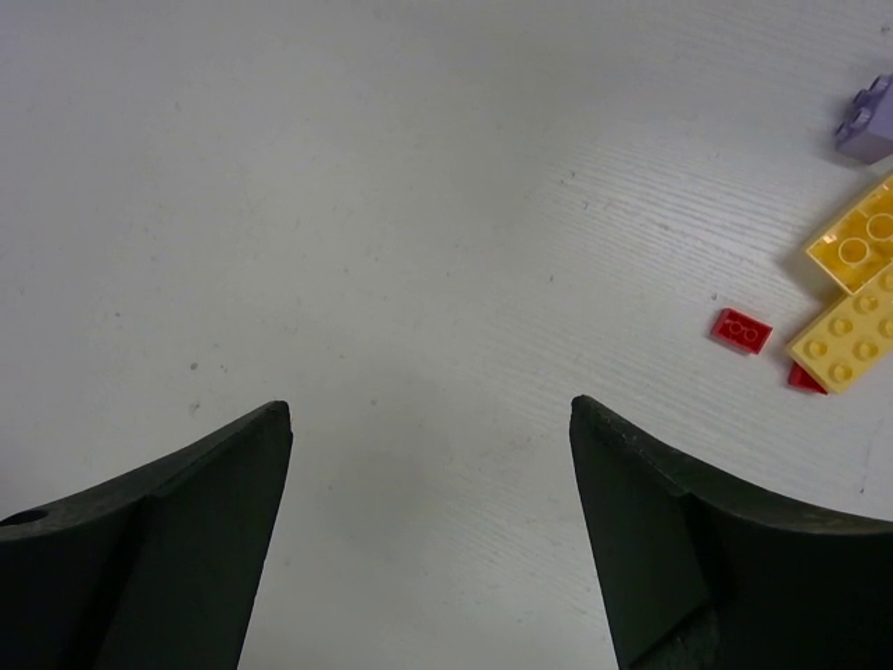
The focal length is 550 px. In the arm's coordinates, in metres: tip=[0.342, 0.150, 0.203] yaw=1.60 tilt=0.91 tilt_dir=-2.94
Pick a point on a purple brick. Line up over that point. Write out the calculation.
Purple brick: pixel (863, 136)
Where the gripper would land: (509, 377)
Offset right in the image ≈ 0.172 m
Offset up in the image ≈ 0.114 m
Image right, in the arm's axes = (cos(yaw), sin(yaw)) = (cos(1.60), sin(1.60)) = (-0.029, 1.000)
Image up, in the arm's axes = (-sin(yaw), cos(yaw)) = (-1.000, -0.029)
Move = offset right × image right + offset up × image up = 0.172 × (-0.029, 1.000) + 0.114 × (-1.000, -0.029) = (-0.119, 0.169) m
Target = tip + move = (0.342, 0.150) + (-0.119, 0.169) = (0.223, 0.319) m
Distance to move = √((-0.119)² + 0.169²) = 0.207 m
Lined up to begin with (within 0.02 m)? 0.207 ≥ 0.02, so no
